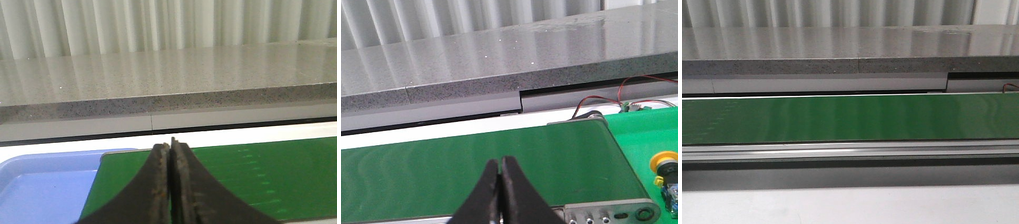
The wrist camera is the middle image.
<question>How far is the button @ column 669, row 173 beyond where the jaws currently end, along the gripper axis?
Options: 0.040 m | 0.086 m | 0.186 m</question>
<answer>0.186 m</answer>
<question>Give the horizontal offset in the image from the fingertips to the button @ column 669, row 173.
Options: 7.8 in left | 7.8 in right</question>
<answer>7.8 in right</answer>
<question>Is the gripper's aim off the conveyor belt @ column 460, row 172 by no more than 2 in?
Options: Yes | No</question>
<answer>No</answer>
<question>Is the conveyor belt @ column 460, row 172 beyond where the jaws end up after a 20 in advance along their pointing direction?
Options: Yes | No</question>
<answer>No</answer>
